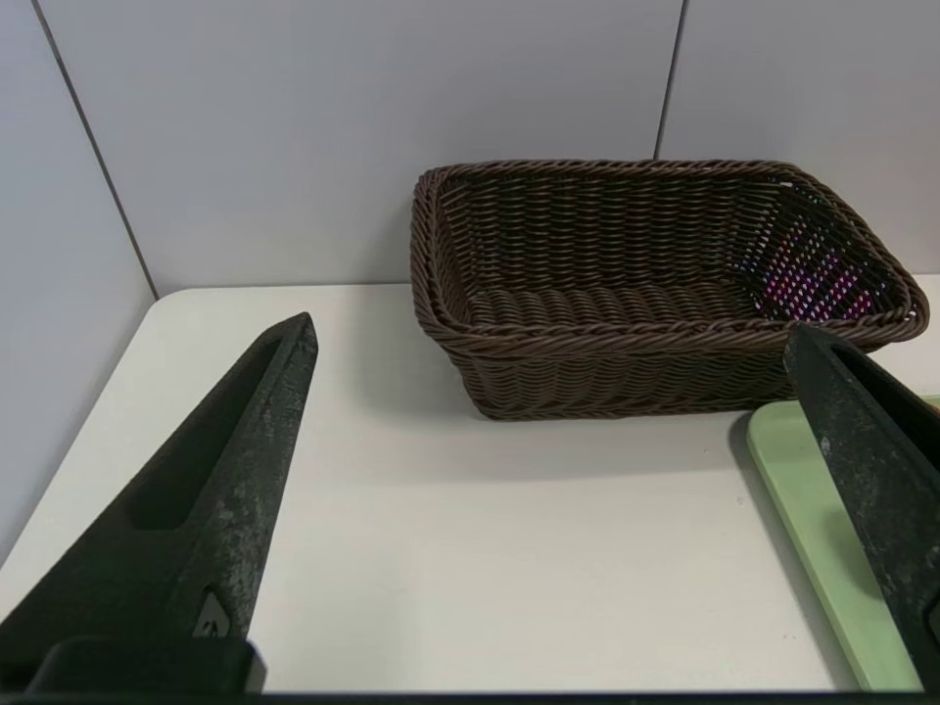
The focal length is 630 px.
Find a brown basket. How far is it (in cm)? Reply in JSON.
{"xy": [658, 293], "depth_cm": 51.1}
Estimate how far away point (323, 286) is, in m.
0.530
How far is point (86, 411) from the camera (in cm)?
42.2
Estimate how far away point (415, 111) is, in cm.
43.9
